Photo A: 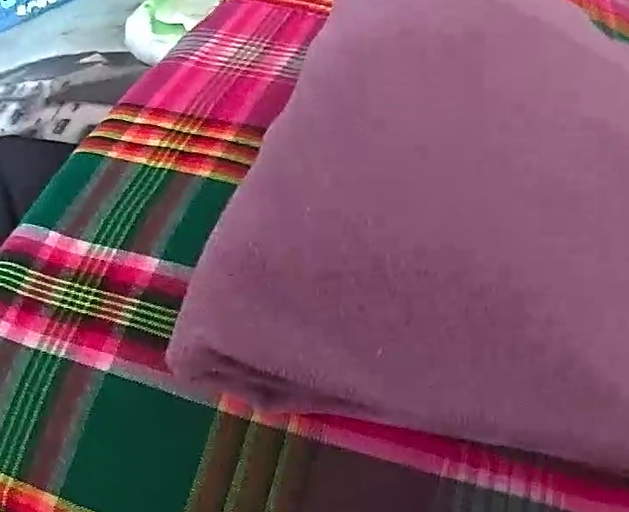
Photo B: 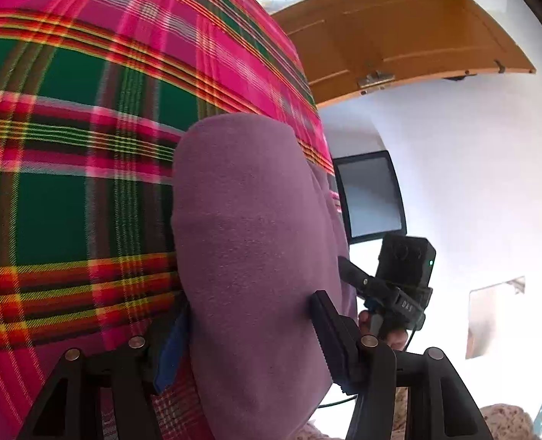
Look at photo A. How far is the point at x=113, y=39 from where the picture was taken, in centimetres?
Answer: Its depth is about 47 centimetres.
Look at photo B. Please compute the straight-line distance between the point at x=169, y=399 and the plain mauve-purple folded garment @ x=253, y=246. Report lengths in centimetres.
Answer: The distance is about 9 centimetres.
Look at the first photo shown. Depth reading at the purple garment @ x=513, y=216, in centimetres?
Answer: The purple garment @ x=513, y=216 sits about 13 centimetres away.
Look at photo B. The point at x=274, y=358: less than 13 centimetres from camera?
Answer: Yes
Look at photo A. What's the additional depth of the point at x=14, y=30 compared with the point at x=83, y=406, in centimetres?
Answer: The point at x=14, y=30 is 36 centimetres farther back.
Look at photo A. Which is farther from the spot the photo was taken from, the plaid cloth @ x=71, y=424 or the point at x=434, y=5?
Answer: The more distant is the point at x=434, y=5.
